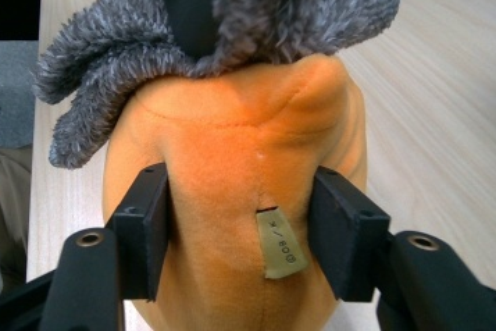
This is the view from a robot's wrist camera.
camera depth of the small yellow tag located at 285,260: 80 mm
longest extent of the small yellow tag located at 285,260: 21 mm
